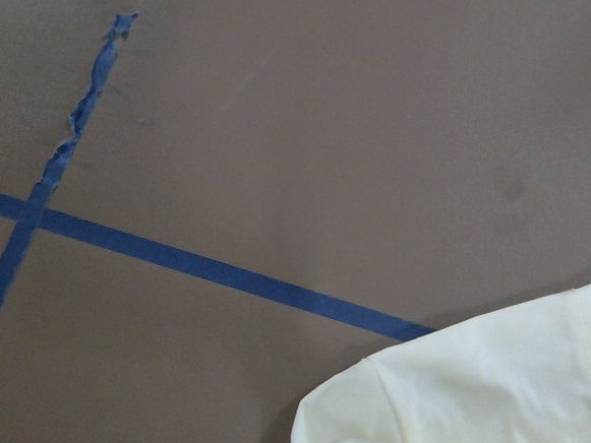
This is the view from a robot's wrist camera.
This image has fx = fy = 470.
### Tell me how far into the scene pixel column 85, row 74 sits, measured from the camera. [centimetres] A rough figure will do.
24

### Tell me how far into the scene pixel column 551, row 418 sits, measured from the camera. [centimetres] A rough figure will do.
21

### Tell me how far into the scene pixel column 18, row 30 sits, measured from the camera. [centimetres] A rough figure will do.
25

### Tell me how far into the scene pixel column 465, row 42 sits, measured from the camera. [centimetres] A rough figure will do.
27

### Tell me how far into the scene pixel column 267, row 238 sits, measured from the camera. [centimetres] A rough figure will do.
23

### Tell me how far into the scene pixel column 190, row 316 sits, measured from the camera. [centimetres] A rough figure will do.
22

